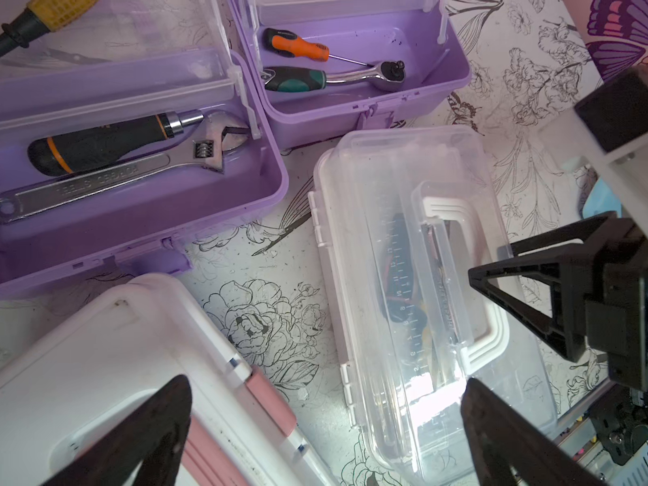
How far to the side of the end effector does the silver adjustable wrench at (111, 180) lie?
A. 9 inches right
B. 9 inches left
B
What translation, sideways and vertical only, points the jaws at the orange-handled screwdriver at (297, 42)?
A. 2 inches left, then 5 inches up
B. 2 inches left, then 5 inches down
C. 2 inches right, then 5 inches down
D. 2 inches right, then 5 inches up
A
tell me up or down in the wrist image to point at the silver adjustable wrench at (111, 180)
A. down
B. up
B
Along the line the hand is pointing, how far ahead of the fingertips does the orange-handled screwdriver at (297, 42) lie?
A. 20 inches
B. 14 inches
C. 9 inches
B
